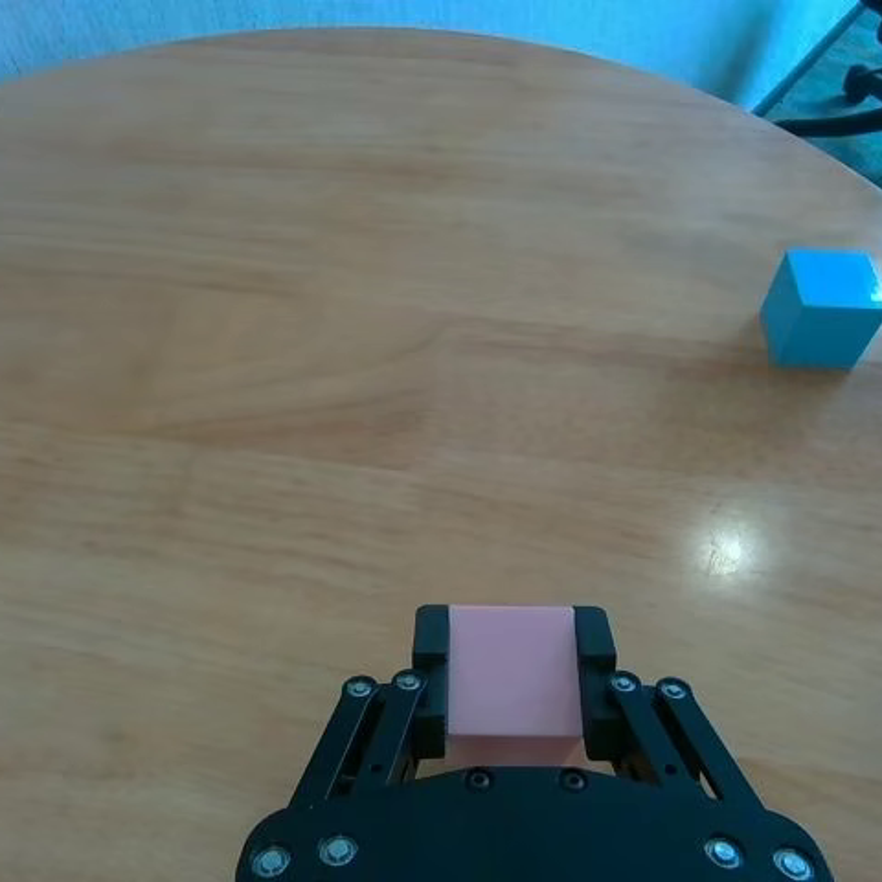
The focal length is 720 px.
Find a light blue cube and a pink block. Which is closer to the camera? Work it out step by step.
Light blue cube: pixel (824, 311), depth: about 24.7 cm
Pink block: pixel (513, 715), depth: about 15.1 cm
Comparison: 15.1 < 24.7
Closer: pink block
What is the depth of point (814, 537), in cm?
22.7
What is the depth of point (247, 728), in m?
0.194
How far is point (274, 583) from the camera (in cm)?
21.8
